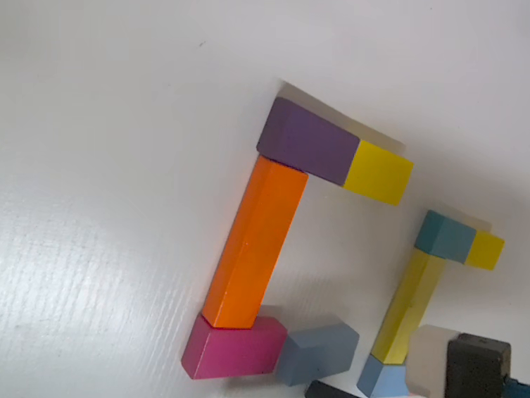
What's the overall length of the orange bar at <275, 187>? Answer in centimetres. 8.8 cm.
Width across the purple block at <303, 142>, please. Answer in centimetres. 2.8 cm.
Could you figure out which of the magenta block at <219, 351> and the teal block at <444, 239> is farther away? The teal block.
Guess how far the purple block at <303, 142> is from the lens. Answer in centimetres. 25.1 cm.
Depth reading at the yellow block at <412, 298>? Answer in centimetres. 36.8 cm.
I'm curious how wide the orange bar at <275, 187> is. Answer in centimetres. 3.0 cm.
